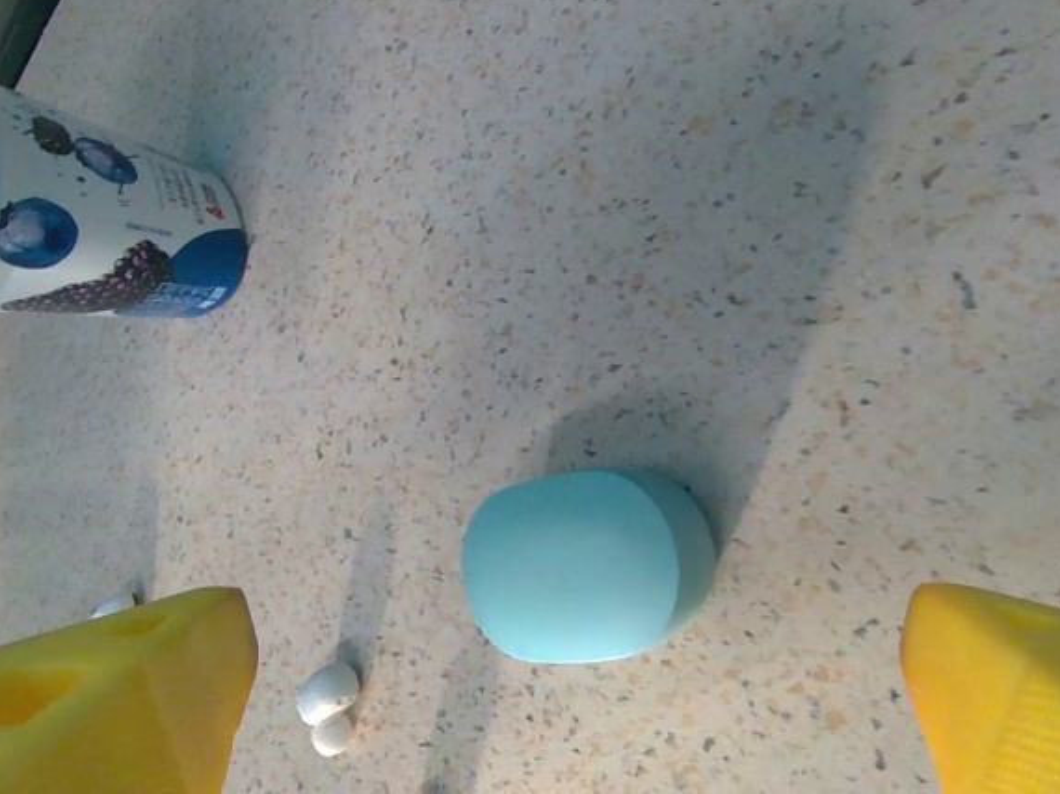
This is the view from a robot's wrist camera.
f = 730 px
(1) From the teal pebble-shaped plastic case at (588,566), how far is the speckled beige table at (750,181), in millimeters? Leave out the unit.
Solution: 94
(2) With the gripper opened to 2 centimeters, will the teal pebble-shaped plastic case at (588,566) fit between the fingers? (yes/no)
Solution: No.
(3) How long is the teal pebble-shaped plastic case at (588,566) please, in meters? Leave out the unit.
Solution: 0.060
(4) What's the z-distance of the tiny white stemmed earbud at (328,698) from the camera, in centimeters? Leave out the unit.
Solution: 21.9
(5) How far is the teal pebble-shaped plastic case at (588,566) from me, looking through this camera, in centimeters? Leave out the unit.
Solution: 15.3
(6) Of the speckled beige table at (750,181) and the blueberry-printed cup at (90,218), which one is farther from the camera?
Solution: blueberry-printed cup
